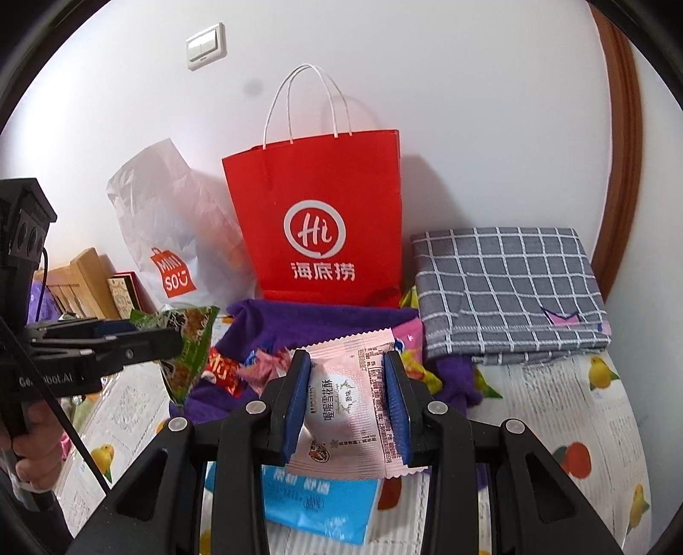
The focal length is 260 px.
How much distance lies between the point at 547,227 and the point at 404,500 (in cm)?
48.3

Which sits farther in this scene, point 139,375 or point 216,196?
point 216,196

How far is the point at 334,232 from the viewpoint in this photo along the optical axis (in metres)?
0.332

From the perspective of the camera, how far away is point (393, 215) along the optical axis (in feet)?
1.018

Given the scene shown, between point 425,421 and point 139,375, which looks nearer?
point 425,421

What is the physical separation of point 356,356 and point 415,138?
37.8 centimetres

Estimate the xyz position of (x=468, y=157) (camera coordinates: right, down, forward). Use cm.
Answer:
(20.0, -21.9, 35.9)

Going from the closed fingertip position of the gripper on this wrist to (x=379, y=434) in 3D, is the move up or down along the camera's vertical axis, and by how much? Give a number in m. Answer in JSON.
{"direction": "down", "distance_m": 0.022}

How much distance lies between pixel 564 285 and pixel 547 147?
0.799 ft

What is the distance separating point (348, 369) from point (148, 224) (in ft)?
1.249

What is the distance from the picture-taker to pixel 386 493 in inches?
8.00

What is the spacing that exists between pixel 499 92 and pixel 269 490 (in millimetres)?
589

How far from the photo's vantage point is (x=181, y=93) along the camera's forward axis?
333 mm

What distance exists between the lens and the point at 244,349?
14.78 inches

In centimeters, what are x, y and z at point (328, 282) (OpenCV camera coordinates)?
(-2.7, -1.1, 38.7)

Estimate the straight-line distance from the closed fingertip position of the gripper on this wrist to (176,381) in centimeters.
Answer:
11.2

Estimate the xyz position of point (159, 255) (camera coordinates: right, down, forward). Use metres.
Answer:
(-0.319, -0.060, 0.362)

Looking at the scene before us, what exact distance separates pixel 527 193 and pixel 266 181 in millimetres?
433

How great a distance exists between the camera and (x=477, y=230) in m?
0.406

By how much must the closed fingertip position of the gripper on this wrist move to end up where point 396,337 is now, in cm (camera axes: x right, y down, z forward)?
(5.9, 2.0, 17.8)

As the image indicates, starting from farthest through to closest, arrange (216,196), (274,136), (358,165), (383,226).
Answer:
(216,196) > (274,136) > (383,226) > (358,165)

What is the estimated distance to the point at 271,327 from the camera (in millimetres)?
411

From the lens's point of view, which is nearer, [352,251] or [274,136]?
[352,251]

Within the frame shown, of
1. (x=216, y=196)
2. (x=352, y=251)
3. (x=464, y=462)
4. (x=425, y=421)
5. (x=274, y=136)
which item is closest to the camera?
(x=464, y=462)

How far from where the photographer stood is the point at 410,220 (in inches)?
17.36

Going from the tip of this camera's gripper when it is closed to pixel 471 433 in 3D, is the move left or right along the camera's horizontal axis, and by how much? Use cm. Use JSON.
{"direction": "right", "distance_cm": 3.6}

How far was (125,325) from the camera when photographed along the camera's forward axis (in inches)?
5.56
